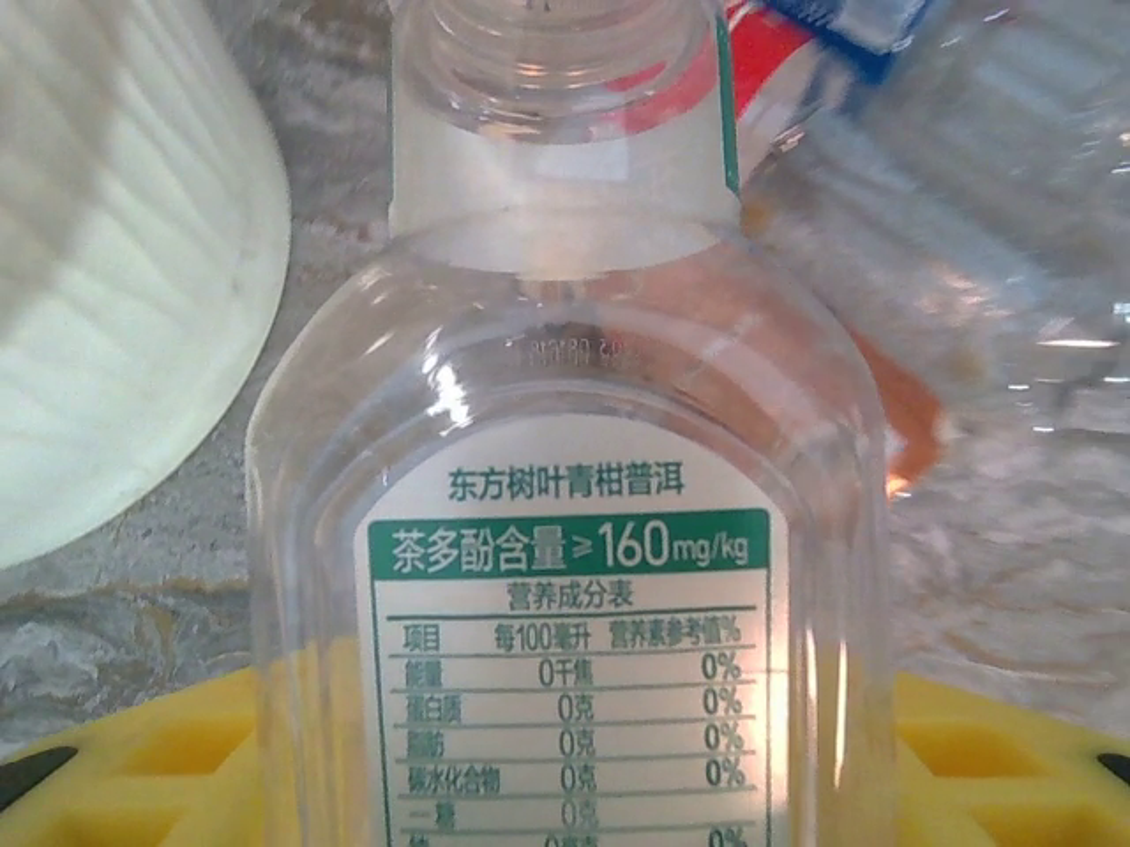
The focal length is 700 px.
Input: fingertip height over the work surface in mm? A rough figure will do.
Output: 116
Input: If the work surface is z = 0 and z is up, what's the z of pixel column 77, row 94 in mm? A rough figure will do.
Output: 104
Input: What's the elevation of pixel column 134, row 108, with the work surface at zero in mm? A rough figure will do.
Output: 89
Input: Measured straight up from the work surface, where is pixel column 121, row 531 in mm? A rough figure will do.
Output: 0
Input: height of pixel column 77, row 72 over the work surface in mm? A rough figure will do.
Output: 106
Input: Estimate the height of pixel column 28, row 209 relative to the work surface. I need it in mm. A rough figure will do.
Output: 102
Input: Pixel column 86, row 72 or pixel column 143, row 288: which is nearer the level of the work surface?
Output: pixel column 143, row 288
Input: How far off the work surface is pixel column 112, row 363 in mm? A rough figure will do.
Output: 57
